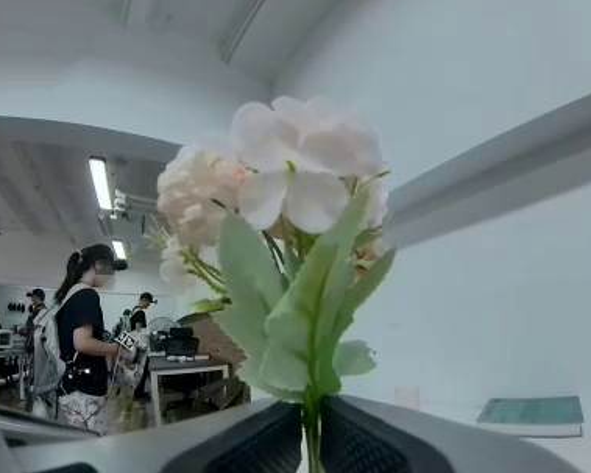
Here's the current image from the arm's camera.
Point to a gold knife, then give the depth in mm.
This image doesn't seem to have a gold knife in it.
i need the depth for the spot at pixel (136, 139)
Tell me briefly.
About 1277 millimeters from the camera.
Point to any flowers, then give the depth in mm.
(275, 183), 91 millimeters
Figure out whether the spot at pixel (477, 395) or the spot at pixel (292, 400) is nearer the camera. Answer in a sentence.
That would be the spot at pixel (292, 400).
